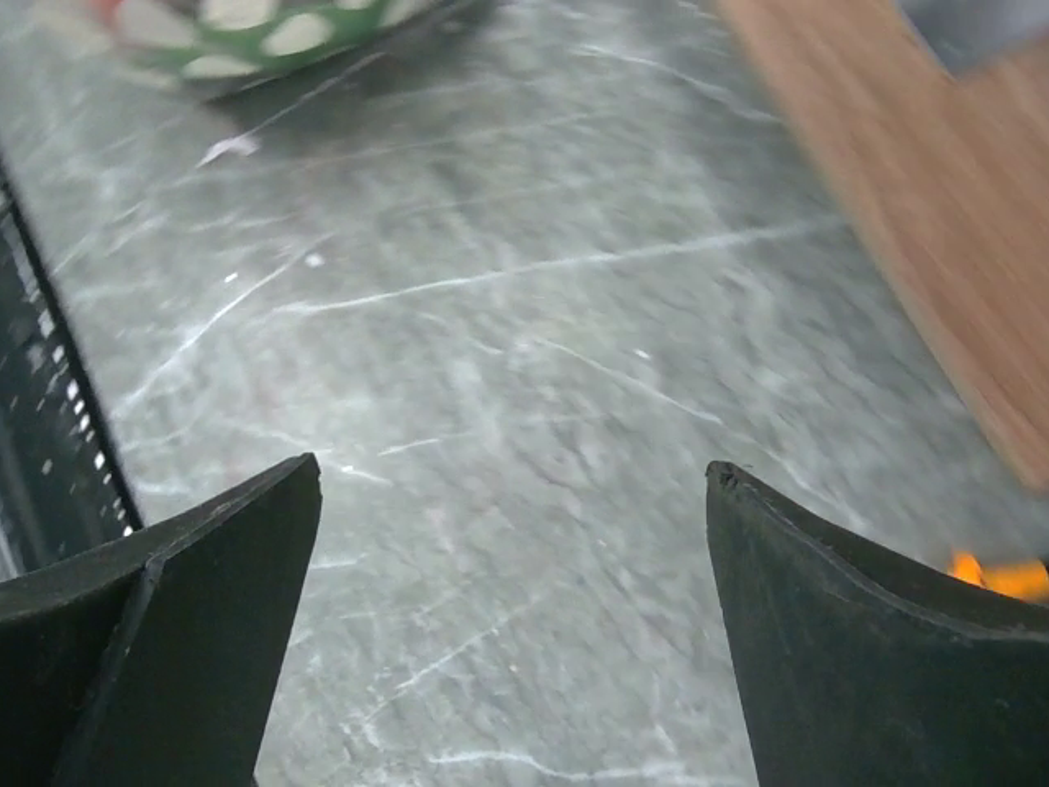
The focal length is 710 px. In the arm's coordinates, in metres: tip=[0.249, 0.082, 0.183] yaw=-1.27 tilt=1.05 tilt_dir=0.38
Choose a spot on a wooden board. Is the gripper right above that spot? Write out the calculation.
Wooden board: pixel (1020, 176)
Where the gripper would land: (580, 500)
Gap right in the picture ≈ 0.193 m
Gap up in the picture ≈ 0.137 m
Picture right, in the arm's axes = (cos(yaw), sin(yaw)) = (cos(-1.27), sin(-1.27)) = (0.296, -0.955)
Picture up, in the arm's axes = (-sin(yaw), cos(yaw)) = (0.955, 0.296)
Move = gap right × picture right + gap up × picture up = 0.193 × (0.296, -0.955) + 0.137 × (0.955, 0.296) = (0.188, -0.144) m
Target = tip + move = (0.249, 0.082) + (0.188, -0.144) = (0.437, -0.062) m
Length of the move = √(0.188² + (-0.144)²) = 0.237 m
Lined up (within 0.02 m)? 0.237 ≥ 0.02, so no
